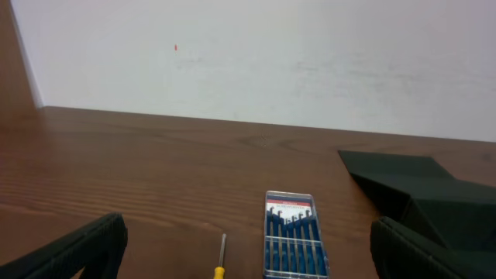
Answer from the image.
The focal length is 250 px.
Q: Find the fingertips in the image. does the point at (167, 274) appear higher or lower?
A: lower
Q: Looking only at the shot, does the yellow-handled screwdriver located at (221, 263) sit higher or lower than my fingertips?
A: lower
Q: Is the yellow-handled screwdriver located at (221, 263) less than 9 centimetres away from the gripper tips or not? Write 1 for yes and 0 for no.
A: 0
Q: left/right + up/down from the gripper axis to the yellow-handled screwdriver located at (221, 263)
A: left by 3.2 centimetres, down by 17.6 centimetres
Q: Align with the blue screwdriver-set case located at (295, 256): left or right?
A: right
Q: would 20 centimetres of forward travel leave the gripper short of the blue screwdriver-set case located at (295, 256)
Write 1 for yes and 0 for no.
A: 0
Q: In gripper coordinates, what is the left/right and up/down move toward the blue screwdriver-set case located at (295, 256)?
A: right by 5.2 centimetres, down by 16.7 centimetres
